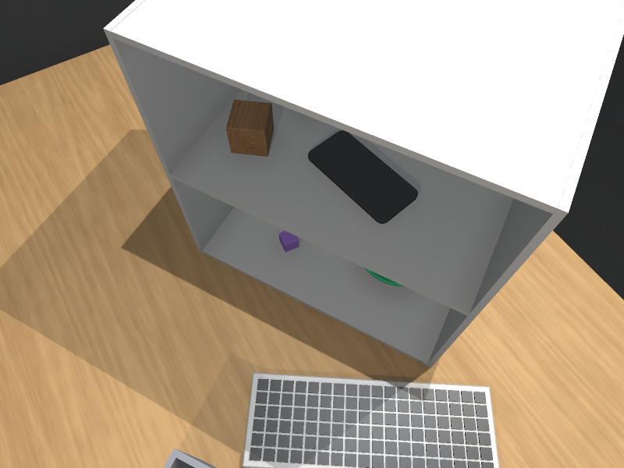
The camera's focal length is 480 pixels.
Query: How far is the keyboard at (x=367, y=424) from where the picture was taken? In centimeters, please.
Result: 69.1
Query: For the cube at (x=288, y=241) and the block at (x=250, y=127), whose distance to the camera is larger?
Result: cube
Query: Check which of the phone at (x=363, y=176) and the spot at (x=87, y=93) is farther from the camera.
Result: spot at (x=87, y=93)
Query: Estimate the true distance between the keyboard at (x=367, y=424) and the phone at (x=363, y=176). In centimeters, please.
Result: 35.6
Query: How far is the block at (x=250, y=127) to the spot at (x=346, y=427)? In centimeters, please.
Result: 43.9
Query: please estimate depth for the spot at (x=380, y=320)
In centimeters, please.
Result: 77.5
Query: How far off is the spot at (x=346, y=427) from whoever took this picture? In centimeters, please.
Result: 68.6
